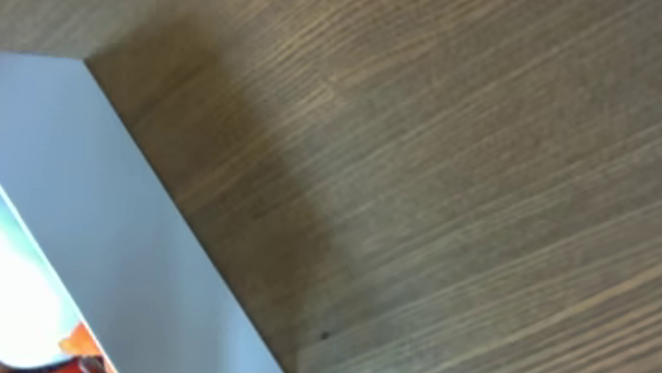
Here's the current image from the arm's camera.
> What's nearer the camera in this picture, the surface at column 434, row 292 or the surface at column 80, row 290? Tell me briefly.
the surface at column 80, row 290
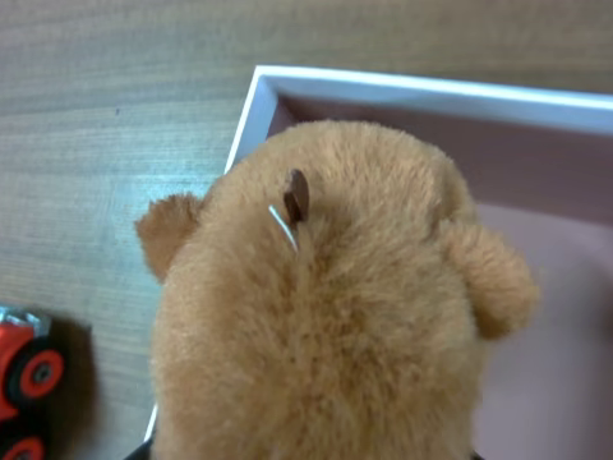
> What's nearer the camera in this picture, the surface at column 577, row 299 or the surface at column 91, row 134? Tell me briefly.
the surface at column 577, row 299
